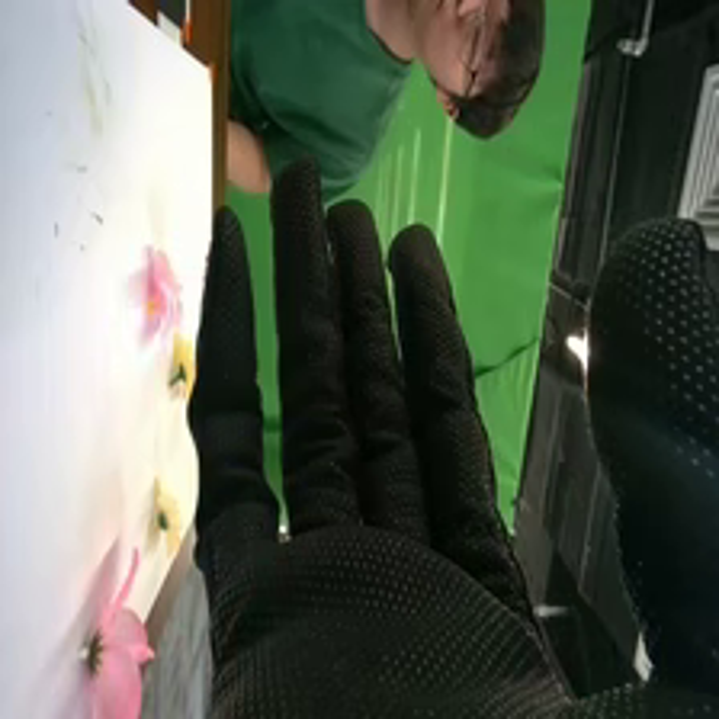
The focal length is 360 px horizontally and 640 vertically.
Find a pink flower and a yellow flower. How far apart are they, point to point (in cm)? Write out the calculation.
Pink flower: at (117, 653), depth ≈ 24.3 cm
Yellow flower: at (184, 354), depth ≈ 35.8 cm
Difference in the image plane ≈ 11.4 cm
Depth difference = 35.8 - 24.3 = 11.5 cm
Total distance = √(difference in the image plane² + depth difference²) = √(11.4² + 11.5²) = 16.2 cm
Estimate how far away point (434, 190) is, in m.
1.345
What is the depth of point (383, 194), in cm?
133.5
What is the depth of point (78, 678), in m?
0.241
